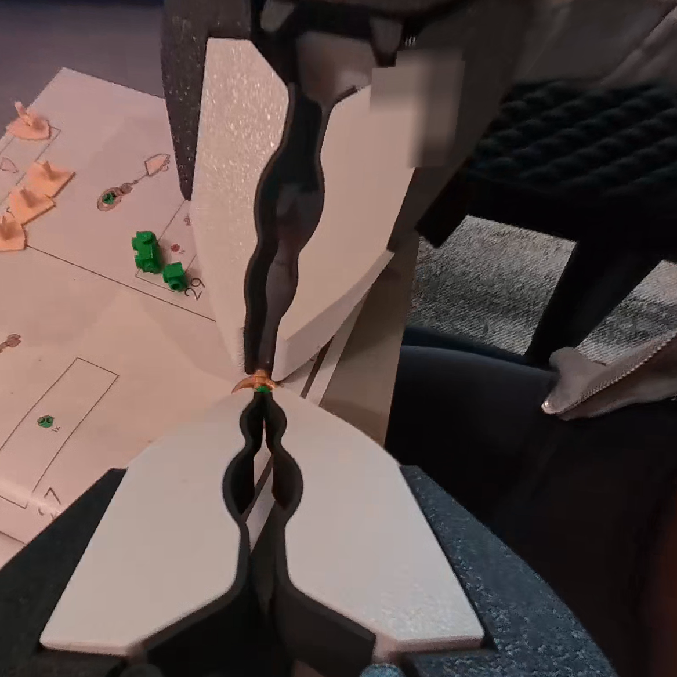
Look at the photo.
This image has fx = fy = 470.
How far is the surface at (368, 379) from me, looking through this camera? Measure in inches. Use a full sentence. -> The estimated depth of the surface at (368, 379) from the camera is 6.8 in.
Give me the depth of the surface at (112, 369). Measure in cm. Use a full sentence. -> The camera sees the surface at (112, 369) at a depth of 15.8 cm.
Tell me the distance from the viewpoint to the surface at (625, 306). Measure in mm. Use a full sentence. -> The surface at (625, 306) lies at roughly 1124 mm from the camera.
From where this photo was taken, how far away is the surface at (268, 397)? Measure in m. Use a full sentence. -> From where the picture was taken, the surface at (268, 397) is about 0.121 m away.
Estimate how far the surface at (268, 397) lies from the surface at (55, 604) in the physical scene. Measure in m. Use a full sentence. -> Taking depth into account, the surface at (55, 604) and the surface at (268, 397) are 0.072 m apart.
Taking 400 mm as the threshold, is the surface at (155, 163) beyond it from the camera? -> no
